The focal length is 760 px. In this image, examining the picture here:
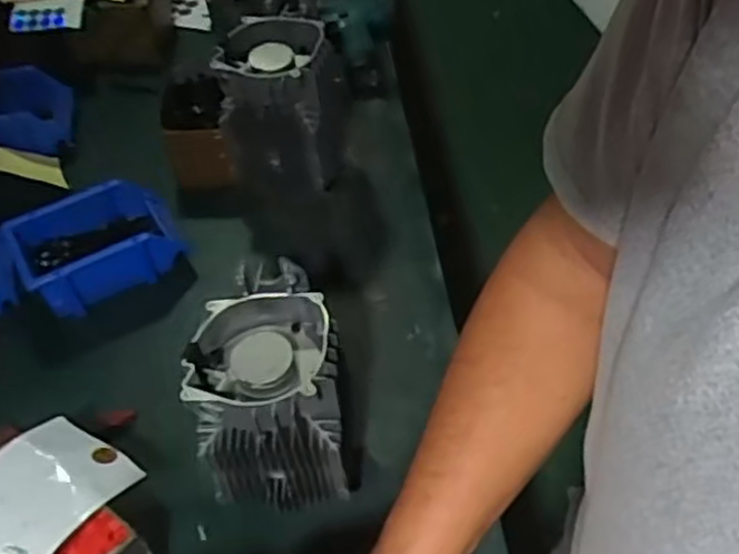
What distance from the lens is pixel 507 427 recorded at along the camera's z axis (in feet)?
1.372

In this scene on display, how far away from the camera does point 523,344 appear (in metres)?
0.414

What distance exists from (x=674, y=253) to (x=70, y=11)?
1.168 meters

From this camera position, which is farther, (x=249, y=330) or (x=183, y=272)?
(x=183, y=272)

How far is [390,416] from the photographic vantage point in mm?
794

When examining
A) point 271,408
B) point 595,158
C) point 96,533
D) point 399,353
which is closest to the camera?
point 595,158

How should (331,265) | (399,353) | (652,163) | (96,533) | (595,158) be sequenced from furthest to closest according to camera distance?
(331,265), (399,353), (96,533), (595,158), (652,163)

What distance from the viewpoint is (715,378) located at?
22.4cm

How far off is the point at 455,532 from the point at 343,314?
19.62 inches

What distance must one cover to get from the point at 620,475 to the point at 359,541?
0.463 meters

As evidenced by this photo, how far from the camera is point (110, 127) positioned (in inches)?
46.07

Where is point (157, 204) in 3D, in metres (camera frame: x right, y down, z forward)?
(-0.271, -0.092, 0.991)

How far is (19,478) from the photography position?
26.10 inches

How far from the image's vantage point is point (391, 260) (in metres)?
0.966

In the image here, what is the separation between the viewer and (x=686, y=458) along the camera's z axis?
240 millimetres

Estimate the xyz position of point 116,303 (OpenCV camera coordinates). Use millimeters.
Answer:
(-310, 33, 944)

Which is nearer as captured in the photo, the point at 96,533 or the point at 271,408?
the point at 271,408

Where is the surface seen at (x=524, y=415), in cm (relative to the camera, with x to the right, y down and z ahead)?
(8.6, 7.7, 41.9)

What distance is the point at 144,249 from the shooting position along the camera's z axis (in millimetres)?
913

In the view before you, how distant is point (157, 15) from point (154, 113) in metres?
0.180

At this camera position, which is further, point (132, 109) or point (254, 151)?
point (132, 109)

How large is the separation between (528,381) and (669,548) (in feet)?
0.521

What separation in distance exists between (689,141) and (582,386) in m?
0.204
